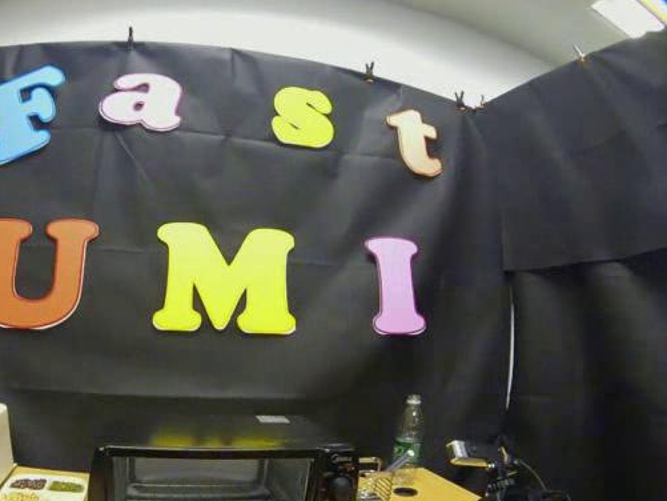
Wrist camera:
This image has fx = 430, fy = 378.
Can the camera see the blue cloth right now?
No
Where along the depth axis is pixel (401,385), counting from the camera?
~102.3 centimetres
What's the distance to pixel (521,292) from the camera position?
~113.7 centimetres
